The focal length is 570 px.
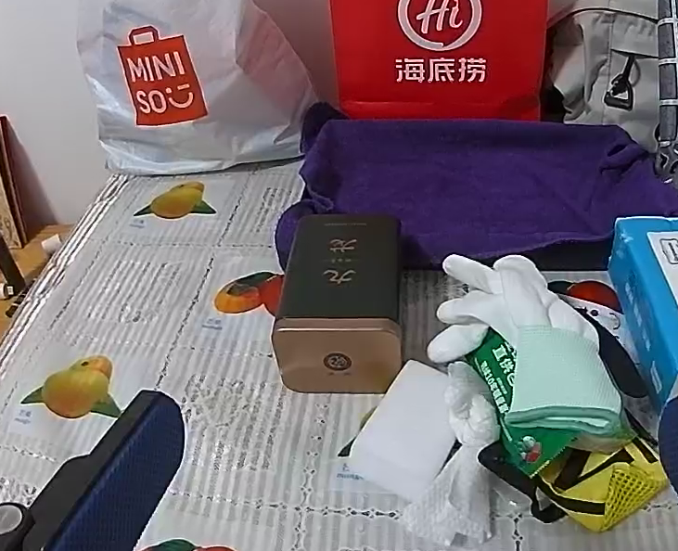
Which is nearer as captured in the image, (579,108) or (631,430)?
(631,430)

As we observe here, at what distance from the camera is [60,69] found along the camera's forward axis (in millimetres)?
721

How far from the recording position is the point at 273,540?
0.304 m

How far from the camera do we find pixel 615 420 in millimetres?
250

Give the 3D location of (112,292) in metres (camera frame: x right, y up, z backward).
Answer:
(-0.201, -0.017, -0.479)

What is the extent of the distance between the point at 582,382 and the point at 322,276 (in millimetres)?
181

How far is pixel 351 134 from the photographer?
598 mm

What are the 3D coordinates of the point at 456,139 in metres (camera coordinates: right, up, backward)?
(0.125, 0.146, -0.592)

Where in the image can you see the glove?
(506, 312)

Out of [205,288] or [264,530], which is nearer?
[264,530]

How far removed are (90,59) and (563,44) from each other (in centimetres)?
53.3

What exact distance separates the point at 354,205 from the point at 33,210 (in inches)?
25.94

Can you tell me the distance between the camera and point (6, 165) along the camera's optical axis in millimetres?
802

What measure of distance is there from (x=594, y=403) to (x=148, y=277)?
382 mm

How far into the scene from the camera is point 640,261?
367 millimetres

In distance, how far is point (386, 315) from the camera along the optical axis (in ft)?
1.147

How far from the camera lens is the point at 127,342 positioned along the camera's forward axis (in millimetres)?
433

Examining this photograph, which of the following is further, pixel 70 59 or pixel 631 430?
pixel 70 59
